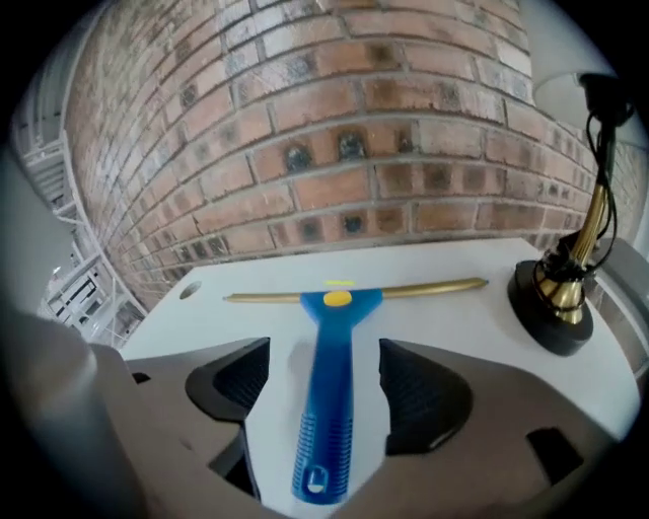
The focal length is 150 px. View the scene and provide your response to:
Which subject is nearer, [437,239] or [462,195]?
[462,195]

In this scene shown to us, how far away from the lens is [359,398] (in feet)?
0.316

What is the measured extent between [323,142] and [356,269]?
18.9 centimetres

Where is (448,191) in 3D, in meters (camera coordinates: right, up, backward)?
(0.192, 0.108, -0.189)

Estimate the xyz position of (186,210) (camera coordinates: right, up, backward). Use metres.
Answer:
(-0.316, 0.113, -0.266)

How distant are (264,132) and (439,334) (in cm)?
33.5

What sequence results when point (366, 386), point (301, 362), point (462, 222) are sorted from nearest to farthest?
point (366, 386) < point (301, 362) < point (462, 222)

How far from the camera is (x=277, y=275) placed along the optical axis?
0.252m

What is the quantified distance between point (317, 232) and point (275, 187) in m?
0.104

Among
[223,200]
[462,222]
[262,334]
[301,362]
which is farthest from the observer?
[223,200]

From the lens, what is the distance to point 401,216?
0.743 feet

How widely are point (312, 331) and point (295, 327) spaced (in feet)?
0.072

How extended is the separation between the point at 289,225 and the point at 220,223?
155 mm

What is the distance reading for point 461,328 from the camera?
11.7 cm

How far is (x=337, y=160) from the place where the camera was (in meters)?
0.194

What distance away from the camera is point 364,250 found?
10.38 inches

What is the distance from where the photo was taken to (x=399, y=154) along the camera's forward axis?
0.578 ft

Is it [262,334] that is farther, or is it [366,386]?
[262,334]

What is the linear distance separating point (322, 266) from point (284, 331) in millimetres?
122

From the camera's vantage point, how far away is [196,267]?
346 mm

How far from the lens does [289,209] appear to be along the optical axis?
24.5 centimetres

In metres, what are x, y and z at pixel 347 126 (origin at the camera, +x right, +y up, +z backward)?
(0.029, 0.179, -0.165)

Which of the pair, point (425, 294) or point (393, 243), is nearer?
point (425, 294)
